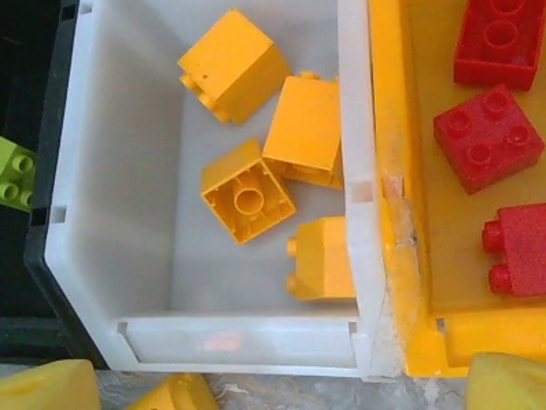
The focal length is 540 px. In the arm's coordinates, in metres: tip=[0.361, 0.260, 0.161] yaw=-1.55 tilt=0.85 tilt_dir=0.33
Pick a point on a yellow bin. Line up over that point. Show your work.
Yellow bin: pixel (384, 56)
Where the gripper would land: (384, 378)
Gap right in the image ~ 0.017 m
Gap up in the image ~ 0.099 m
Image right, in the arm's axes = (cos(yaw), sin(yaw)) = (cos(-1.55), sin(-1.55)) = (0.021, -1.000)
Image up, in the arm's axes = (-sin(yaw), cos(yaw)) = (1.000, 0.021)
Move = gap right * image right + gap up * image up = 0.017 * (0.021, -1.000) + 0.099 * (1.000, 0.021) = (0.099, -0.015) m
New position = tip + move = (0.361, 0.260) + (0.099, -0.015) = (0.460, 0.245) m
Distance to move = sqrt(0.099**2 + (-0.015)**2) = 0.100 m
Already lined up (within 0.02 m)? 0.100 >= 0.02, so no
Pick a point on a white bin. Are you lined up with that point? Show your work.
White bin: pixel (131, 56)
Where the gripper would land: (384, 378)
Gap right in the image ~ -0.097 m
Gap up in the image ~ 0.139 m
Image right, in the arm's axes = (cos(yaw), sin(yaw)) = (cos(-1.55), sin(-1.55)) = (0.021, -1.000)
Image up, in the arm's axes = (-sin(yaw), cos(yaw)) = (1.000, 0.021)
Move = gap right * image right + gap up * image up = -0.097 * (0.021, -1.000) + 0.139 * (1.000, 0.021) = (0.137, 0.100) m
New position = tip + move = (0.361, 0.260) + (0.137, 0.100) = (0.498, 0.360) m
Distance to move = sqrt(0.137**2 + 0.100**2) = 0.170 m
Lined up (within 0.02 m)? 0.170 >= 0.02, so no
